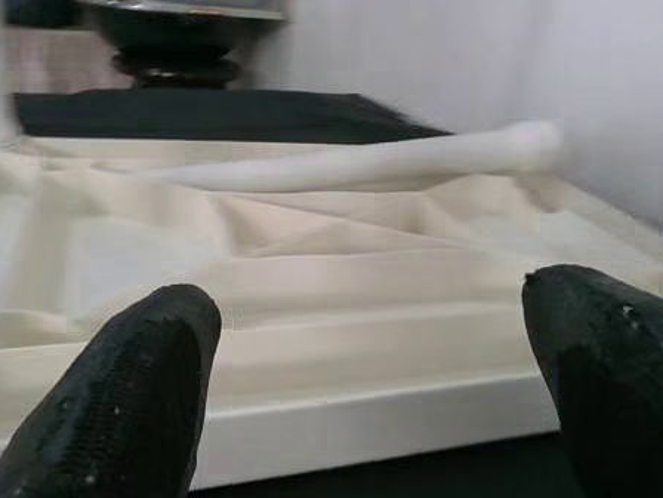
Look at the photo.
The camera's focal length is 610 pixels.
Compared to the spot at (191, 374), how much farther from the lens is the spot at (460, 191), in mm? Roughly is fine. Say it as you would aloud.
four hundred thirty-eight millimetres
Give me the depth of the spot at (606, 485). [mm] Roughly is fine. Say it as you would aloud.
seventy-two millimetres
Estimate how far from the lens the spot at (644, 334) is. [mm] Roughly is fine. Say it as you would aloud.
seventy-one millimetres
closer to camera: the spot at (449, 180) or the spot at (440, 11)?
the spot at (449, 180)
Guess how far the spot at (518, 111) is from the lens. [mm] Roughly is fine. Say it as you would aloud.
seven hundred fifty-four millimetres
If I drew a straight line from the spot at (644, 334) to the spot at (606, 485), how long would it be, in mm? Roughly is fine. Say it as you would aloud.
nineteen millimetres
Roughly how far is the spot at (518, 111) from the spot at (440, 11) in the actual scene, in mm? Roughly is fine. Say it as you would aloud.
one hundred ninety-seven millimetres
